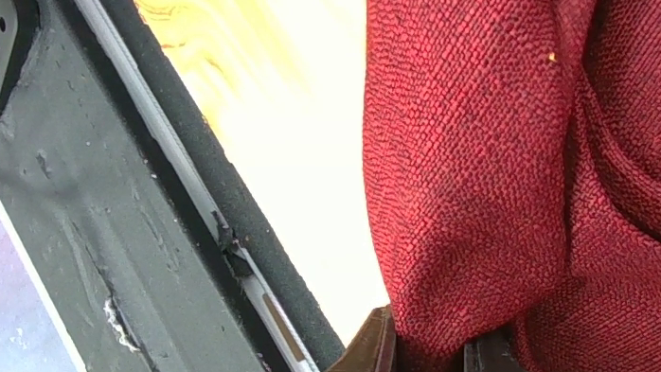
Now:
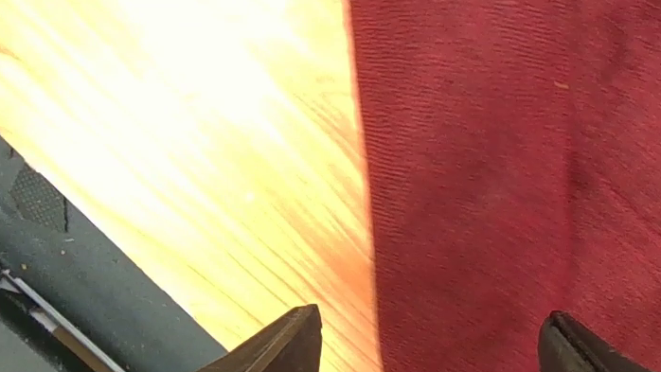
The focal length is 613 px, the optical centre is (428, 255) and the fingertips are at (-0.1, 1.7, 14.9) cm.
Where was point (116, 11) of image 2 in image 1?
[270, 22]
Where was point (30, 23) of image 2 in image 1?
[226, 39]
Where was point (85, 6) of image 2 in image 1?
[254, 20]
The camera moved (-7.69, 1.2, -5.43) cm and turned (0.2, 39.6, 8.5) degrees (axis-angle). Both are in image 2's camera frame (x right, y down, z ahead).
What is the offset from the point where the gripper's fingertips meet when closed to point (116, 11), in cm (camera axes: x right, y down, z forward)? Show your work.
Match in image 1: (270, 22)
Lens distortion: small
Corrected for the turn = (270, 22) rotated by (-0.2, -39.6, -8.5) degrees = (-490, -45)
Disparity in x = -490 - 116 = -606 px
Pixels from centre = -490 - 428 = -918 px
Depth = (focal length × move right - pixels from centre × move ahead) / disparity = (613 × (-7.69) - (-918) × (-5.43)) / (-606) = (-4713.97 - 4984.74) / (-606) = -9698.71 / (-606) = 16.0 cm
Right of the camera ≈ -8.3 cm
Down from the camera ≈ -6.4 cm
From the fingertips = (right, down, depth) - fingertips = (-8.3, -6.4, 16.0) - (-0.1, 1.7, 14.9) = (-8.2, -8.1, 1.1) cm
Between the fingers? no
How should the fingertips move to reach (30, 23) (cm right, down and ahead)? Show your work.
Match in image 1: (226, 39)
Lens distortion: small
Corrected for the turn = (226, 39) rotated by (-0.2, -39.6, -8.5) degrees = (-621, -28)
Disparity in x = -621 - 30 = -651 px
Pixels from centre = -621 - 428 = -1049 px
Depth = (focal length × move right - pixels from centre × move ahead) / disparity = (613 × (-7.69) - (-1049) × (-5.43)) / (-651) = (-4713.97 - 5696.07) / (-651) = -10410.04 / (-651) = 16.0 cm
Right of the camera ≈ -10.5 cm
Down from the camera ≈ -6.2 cm
From the fingertips = (right, down, depth) - fingertips = (-10.5, -6.2, 16.0) - (-0.1, 1.7, 14.9) = (-10.4, -7.9, 1.1) cm
Between the fingers? no
